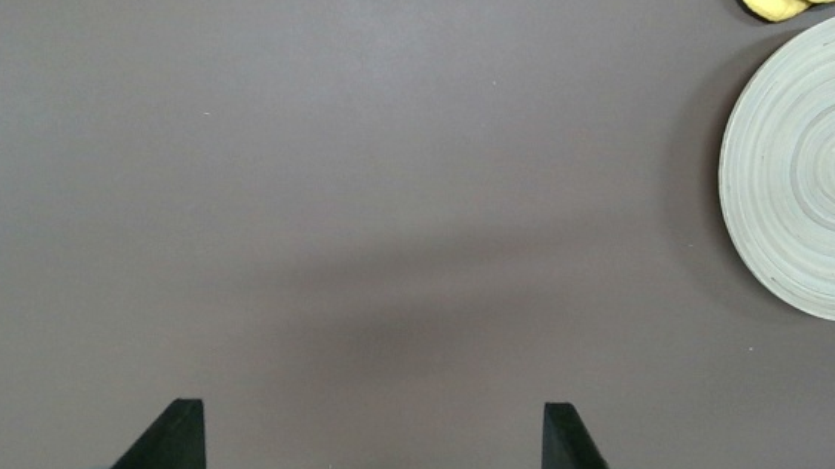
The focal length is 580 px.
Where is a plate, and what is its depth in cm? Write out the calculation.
Location: (801, 149)
Edges: (800, 34), (800, 307)
Span in pixels = 307 - 34 = 273 px
Real span: about 26.7 cm
Distance = focal length * real span / span in pixels = 580 * 26.7 / 273 = 56.7 cm
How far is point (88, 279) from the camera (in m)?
0.577
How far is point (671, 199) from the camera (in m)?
0.573
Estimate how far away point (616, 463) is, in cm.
61.0
